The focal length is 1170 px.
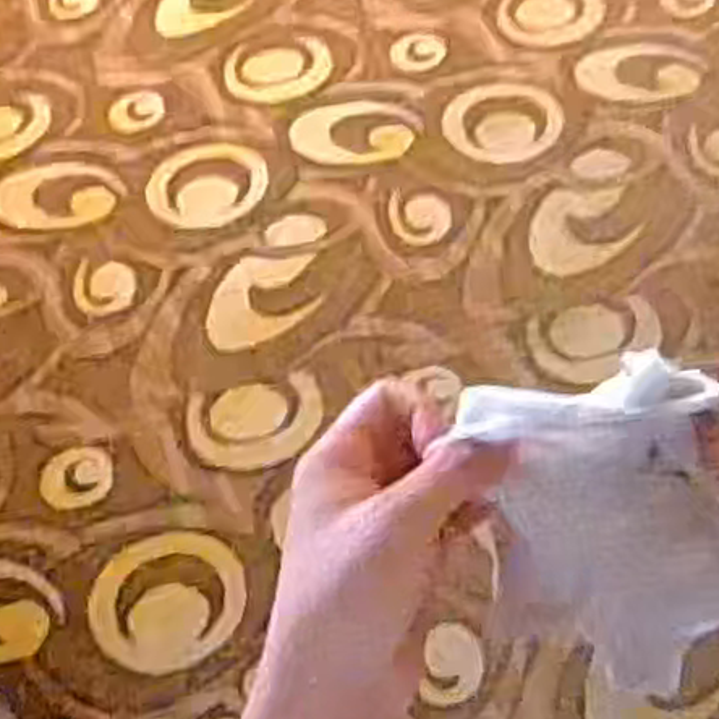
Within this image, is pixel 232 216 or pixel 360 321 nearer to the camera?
pixel 360 321

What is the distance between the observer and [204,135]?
2202 millimetres

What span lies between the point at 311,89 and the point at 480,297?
602 mm

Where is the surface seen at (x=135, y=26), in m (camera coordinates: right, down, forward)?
(-0.456, -0.678, 2.402)

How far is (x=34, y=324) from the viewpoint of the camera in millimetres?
1972

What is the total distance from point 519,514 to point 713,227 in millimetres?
1654

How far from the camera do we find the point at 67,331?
196.1 centimetres

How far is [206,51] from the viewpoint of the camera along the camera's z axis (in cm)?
233.3

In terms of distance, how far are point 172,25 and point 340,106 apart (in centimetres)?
44.1

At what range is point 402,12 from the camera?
7.728 ft

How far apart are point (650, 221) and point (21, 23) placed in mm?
1379

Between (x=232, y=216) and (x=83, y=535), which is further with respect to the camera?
(x=232, y=216)

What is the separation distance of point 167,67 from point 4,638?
3.908 feet

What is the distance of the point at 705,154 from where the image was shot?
2.110 m

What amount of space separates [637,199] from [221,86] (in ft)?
2.737

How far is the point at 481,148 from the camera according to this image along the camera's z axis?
2105 millimetres

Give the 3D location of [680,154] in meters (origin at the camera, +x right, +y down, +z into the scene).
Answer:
(0.590, -0.376, 2.118)

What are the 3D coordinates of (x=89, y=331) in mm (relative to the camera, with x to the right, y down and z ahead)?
(-446, -47, 1962)

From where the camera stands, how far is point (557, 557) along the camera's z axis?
402 mm

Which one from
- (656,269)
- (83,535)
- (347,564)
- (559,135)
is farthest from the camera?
(559,135)

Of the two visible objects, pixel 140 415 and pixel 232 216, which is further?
pixel 232 216

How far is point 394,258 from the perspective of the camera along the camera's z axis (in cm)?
193.7

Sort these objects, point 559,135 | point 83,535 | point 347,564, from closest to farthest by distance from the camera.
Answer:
point 347,564, point 83,535, point 559,135
